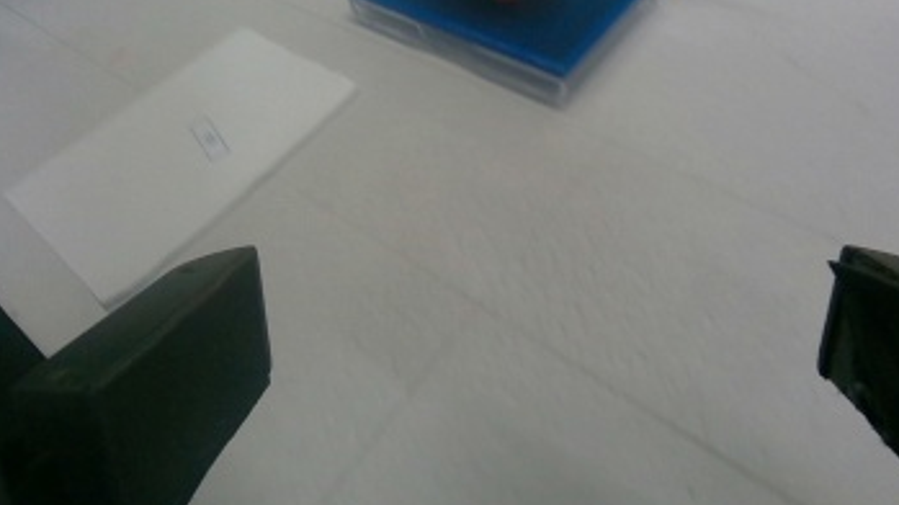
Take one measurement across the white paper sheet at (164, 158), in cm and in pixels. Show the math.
Physical size ≈ 14.1 cm
Edges: (60, 253), (284, 51)
Size in the image = √((284 - 60)² + (253 - 51)²) = 302 px
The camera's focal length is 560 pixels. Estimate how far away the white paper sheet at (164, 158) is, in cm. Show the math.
Distance = focal length × physical size / size in the image = 560 × 14.1 / 302 = 26.1 cm
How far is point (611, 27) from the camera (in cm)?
25.8
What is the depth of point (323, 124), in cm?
26.4
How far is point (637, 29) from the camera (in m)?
0.278
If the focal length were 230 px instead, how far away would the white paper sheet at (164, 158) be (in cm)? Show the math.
Distance = focal length × physical size / size in the image = 230 × 14.1 / 302 = 10.7 cm
